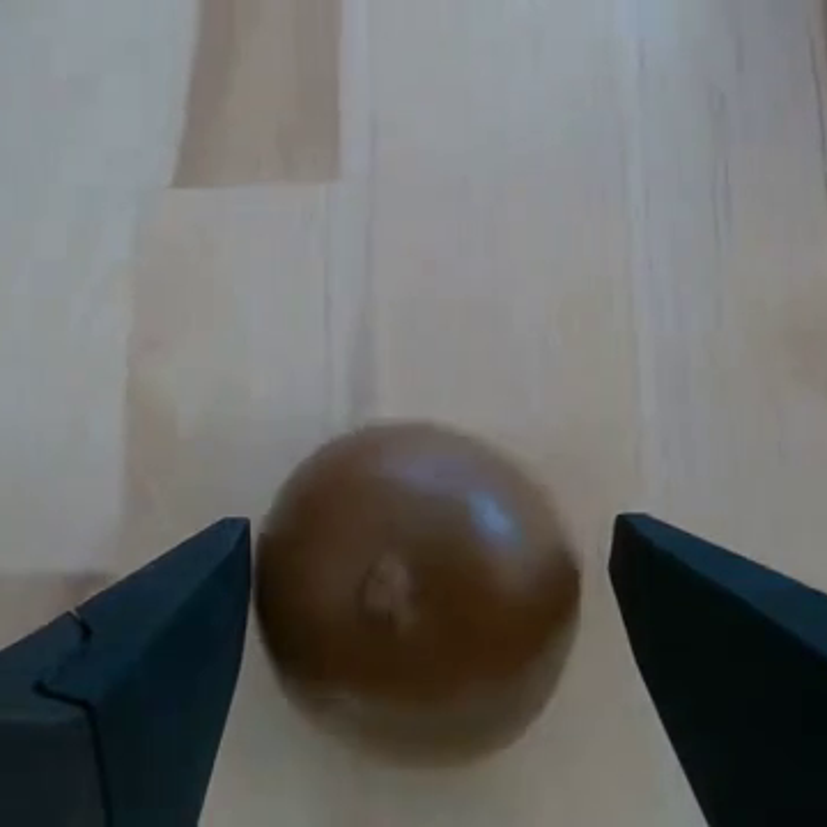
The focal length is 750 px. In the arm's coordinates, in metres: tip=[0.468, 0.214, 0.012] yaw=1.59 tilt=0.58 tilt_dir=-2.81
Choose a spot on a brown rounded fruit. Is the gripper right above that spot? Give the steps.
Brown rounded fruit: at (419, 584)
Going straight down, the gripper lands at: (446, 538)
Gap right in the image ≈ -0.001 m
Gap up in the image ≈ -0.005 m
Image right, in the arm's axes = (cos(yaw), sin(yaw)) = (cos(1.59), sin(1.59)) = (-0.019, 1.000)
Image up, in the arm's axes = (-sin(yaw), cos(yaw)) = (-1.000, -0.019)
Move = gap right × image right + gap up × image up = -0.001 × (-0.019, 1.000) + (-0.005) × (-1.000, -0.019) = (0.005, -0.001) m
New position = tip + move = (0.468, 0.214) + (0.005, -0.001) = (0.473, 0.213) m
Distance to move = √(0.005² + (-0.001)²) = 0.005 m
Lined up (within 0.02 m)? 0.005 < 0.02, so yes
